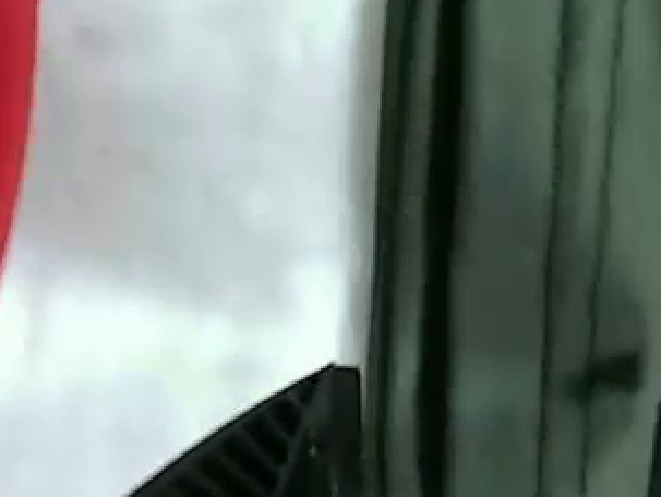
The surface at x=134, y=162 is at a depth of 13 centimetres.
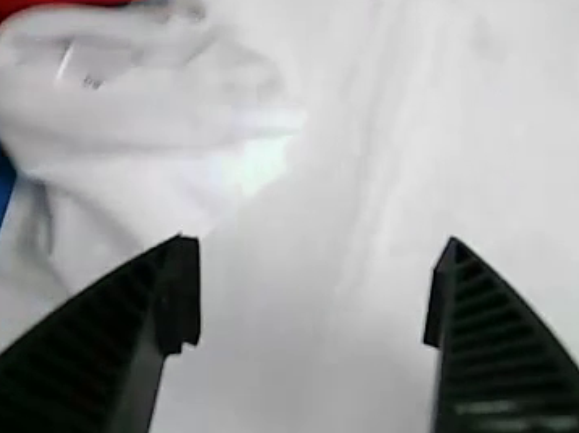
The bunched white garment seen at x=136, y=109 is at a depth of 18 centimetres.
